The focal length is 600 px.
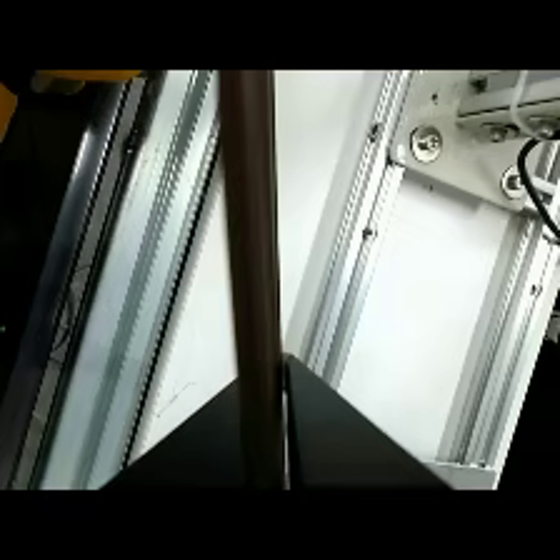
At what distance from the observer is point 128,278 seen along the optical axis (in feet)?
0.979

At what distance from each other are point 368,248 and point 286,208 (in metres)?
0.052

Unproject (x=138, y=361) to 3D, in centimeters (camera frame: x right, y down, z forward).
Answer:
(-6.2, 3.6, 30.6)

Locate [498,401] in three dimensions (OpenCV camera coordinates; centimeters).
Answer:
(15.4, 7.2, 38.9)

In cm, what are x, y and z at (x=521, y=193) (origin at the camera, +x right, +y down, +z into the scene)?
(15.5, -5.7, 35.8)

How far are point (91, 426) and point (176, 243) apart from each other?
0.333 feet

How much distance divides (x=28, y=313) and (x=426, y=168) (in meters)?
0.220

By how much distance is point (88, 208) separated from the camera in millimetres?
288

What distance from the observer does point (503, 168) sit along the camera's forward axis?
0.352 meters

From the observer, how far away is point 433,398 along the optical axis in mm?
381

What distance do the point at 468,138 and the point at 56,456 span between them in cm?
27.8

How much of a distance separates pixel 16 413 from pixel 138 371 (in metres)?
0.061

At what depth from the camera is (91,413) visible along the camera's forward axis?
0.301 meters

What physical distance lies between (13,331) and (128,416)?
7.1 centimetres

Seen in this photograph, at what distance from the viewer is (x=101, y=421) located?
303 mm

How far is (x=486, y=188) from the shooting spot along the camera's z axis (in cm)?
35.0

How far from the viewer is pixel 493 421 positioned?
390mm

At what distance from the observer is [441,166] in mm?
335
